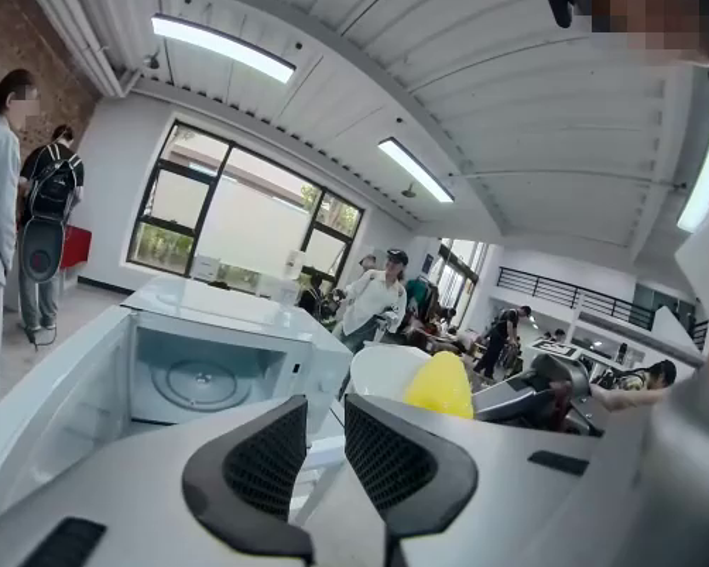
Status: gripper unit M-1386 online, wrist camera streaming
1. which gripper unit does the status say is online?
M-1386
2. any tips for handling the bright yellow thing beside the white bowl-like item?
Grip it gently and avoid bumping the white item.
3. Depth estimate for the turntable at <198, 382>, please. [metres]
0.41
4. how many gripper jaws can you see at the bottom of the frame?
Two
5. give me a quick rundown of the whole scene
A gripper with two dark, textured jaws is in the foreground, next to an open light-coloured microwave and a bright yellow object by a white bowl-like item. Behind that is a busy indoor space with several people, big black-framed windows and strip lights on a white ceiling. There's a railed upper level on the right.
